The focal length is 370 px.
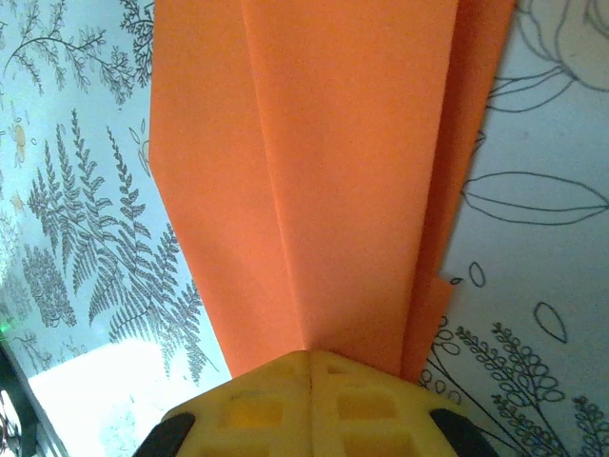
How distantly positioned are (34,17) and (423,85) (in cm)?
18.0

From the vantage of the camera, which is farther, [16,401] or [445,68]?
[16,401]

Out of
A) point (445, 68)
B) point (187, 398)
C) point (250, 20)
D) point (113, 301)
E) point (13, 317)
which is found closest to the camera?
point (445, 68)

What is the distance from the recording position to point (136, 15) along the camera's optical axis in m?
0.114

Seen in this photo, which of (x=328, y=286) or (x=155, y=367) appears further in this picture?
(x=155, y=367)

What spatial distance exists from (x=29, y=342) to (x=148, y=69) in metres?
0.241

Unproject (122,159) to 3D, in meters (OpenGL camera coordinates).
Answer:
(-0.067, 0.025, -0.135)

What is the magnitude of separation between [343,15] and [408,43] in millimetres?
14

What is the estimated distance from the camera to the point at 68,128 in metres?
0.158

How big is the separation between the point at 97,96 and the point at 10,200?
0.141 meters

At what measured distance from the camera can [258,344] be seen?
0.107 metres

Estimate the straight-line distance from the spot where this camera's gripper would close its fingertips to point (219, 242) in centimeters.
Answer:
4.5

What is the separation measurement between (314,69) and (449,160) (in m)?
0.033

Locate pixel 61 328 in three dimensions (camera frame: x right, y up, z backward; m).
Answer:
(-0.142, -0.058, -0.212)

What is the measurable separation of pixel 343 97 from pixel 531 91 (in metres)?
0.033

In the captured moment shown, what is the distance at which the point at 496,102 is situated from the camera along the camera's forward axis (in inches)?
2.34

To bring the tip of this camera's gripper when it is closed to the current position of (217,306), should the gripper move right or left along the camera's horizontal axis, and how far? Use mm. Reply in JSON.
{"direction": "left", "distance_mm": 29}

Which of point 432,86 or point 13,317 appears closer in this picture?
point 432,86

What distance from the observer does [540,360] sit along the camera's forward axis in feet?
0.204

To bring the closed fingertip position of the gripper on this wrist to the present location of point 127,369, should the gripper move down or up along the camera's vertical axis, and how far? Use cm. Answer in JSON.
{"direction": "down", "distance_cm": 2.8}

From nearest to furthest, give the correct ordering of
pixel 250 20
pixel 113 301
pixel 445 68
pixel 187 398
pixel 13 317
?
1. pixel 445 68
2. pixel 250 20
3. pixel 187 398
4. pixel 113 301
5. pixel 13 317

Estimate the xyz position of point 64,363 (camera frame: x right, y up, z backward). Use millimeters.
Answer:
(-146, -81, -220)

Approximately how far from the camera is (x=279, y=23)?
79 millimetres

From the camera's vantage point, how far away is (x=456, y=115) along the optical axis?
64mm

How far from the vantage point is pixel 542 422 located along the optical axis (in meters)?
0.064

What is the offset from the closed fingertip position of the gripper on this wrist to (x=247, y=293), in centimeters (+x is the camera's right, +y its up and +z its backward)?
(-1.8, 1.7, -1.3)

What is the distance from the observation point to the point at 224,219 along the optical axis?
0.106 meters
